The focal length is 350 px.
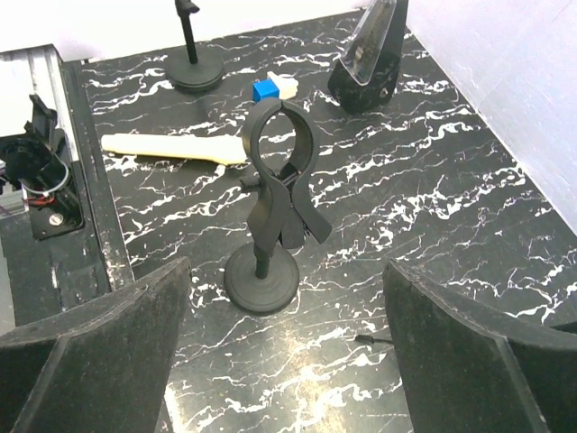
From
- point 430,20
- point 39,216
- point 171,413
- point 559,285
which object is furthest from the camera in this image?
point 430,20

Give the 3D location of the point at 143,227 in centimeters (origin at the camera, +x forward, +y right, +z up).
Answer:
(53.8, -22.2, -1.2)

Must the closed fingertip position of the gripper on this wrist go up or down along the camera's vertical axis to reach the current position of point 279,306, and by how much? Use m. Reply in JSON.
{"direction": "down", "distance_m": 0.102}

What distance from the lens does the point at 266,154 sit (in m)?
0.619

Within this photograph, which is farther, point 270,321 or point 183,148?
point 183,148

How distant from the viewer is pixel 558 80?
56.4 centimetres

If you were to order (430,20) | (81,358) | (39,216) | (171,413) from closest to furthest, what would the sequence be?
(81,358), (171,413), (39,216), (430,20)

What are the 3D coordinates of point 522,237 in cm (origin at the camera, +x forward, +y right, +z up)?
(59.4, 39.6, -3.0)

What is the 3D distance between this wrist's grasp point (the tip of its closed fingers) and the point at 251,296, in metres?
0.362

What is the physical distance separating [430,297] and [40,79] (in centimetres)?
79.6

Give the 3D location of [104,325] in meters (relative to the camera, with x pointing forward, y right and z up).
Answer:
(0.081, -0.043, -0.024)

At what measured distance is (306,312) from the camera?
0.505 meters

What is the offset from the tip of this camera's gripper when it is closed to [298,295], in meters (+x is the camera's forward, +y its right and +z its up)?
(0.366, 0.016, -0.090)

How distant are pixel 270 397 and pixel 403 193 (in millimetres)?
386

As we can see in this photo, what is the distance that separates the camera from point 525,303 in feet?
1.779

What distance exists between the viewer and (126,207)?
550 mm

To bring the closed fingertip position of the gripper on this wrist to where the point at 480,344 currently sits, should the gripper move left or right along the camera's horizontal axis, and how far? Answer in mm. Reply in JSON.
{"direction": "right", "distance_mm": 42}

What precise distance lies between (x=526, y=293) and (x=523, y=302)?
17 mm

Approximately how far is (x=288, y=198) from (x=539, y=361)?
0.585 ft

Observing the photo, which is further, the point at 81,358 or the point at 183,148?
the point at 183,148

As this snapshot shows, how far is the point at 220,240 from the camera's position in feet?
1.774

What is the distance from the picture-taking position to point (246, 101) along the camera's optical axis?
66.8 cm

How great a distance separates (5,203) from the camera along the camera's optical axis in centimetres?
53.3

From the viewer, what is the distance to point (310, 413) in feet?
1.471

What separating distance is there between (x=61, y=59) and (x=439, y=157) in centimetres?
76.1

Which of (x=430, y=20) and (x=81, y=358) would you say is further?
(x=430, y=20)

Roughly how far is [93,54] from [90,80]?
0.107m
